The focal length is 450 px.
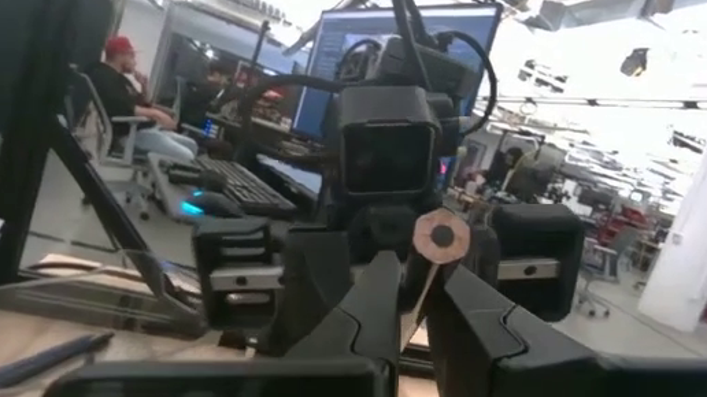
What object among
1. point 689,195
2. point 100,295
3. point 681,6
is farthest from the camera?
point 689,195

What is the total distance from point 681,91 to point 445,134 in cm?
563.4

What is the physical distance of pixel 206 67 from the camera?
4.680 metres

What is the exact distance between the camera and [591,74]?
16.045 ft

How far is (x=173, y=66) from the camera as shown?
470.0 cm

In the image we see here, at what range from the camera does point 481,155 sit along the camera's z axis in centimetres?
525.8

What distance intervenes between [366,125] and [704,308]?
6421 mm

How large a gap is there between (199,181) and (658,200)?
18.943ft

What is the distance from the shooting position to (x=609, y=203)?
5.262m

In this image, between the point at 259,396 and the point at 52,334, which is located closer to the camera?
the point at 259,396

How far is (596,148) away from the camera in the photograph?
5193 millimetres

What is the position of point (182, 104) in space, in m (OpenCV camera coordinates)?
(-1.463, -0.808, 3.846)

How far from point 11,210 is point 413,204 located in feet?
1.655

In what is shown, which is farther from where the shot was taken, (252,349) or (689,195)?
(689,195)

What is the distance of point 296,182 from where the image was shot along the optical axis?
4.024ft

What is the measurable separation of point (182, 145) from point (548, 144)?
4.019 metres

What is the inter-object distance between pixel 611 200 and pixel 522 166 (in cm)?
124.6

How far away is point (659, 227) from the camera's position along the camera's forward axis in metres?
5.233

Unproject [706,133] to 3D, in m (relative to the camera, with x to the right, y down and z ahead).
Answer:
(4.074, -0.750, 4.948)

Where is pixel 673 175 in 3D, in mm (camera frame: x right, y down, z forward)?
(3817, -269, 5142)

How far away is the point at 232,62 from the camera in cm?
465.9

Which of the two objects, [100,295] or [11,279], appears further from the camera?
[100,295]

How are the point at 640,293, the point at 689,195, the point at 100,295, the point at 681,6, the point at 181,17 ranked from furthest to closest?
the point at 640,293 → the point at 689,195 → the point at 181,17 → the point at 681,6 → the point at 100,295
